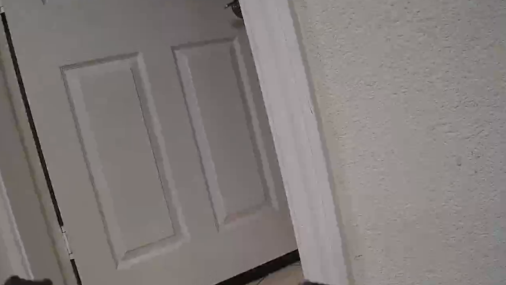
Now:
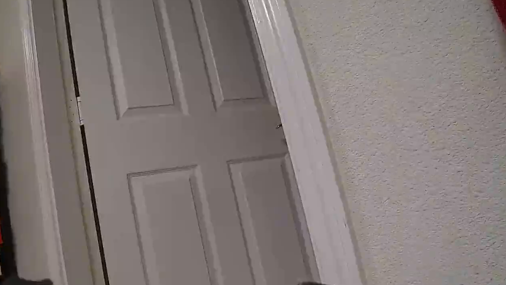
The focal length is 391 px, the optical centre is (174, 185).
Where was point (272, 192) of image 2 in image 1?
[221, 80]
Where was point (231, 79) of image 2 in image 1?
out of view
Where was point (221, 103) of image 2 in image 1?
out of view
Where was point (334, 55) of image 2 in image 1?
out of view
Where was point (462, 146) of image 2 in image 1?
[452, 17]
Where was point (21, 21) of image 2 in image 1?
out of view
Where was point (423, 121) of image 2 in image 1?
out of view
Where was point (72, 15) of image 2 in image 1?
out of view
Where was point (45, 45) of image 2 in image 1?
out of view
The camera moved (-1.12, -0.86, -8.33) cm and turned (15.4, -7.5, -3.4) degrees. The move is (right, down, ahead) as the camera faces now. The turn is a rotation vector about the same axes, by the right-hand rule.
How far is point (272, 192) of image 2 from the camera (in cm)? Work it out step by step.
Same point in image 1: (221, 80)
Lens distortion: small
Without the rotation = (221, 80) rotated by (-15.4, 7.5, 3.4) degrees = (275, 191)
Disparity in x = 275 − 272 = 3 px, too small to triangulate
Depth by eye ≈ 137.9 cm
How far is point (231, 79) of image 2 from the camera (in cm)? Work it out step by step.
Same point in image 1: out of view, so can't triangulate
Depth by eye ≈ 144.1 cm
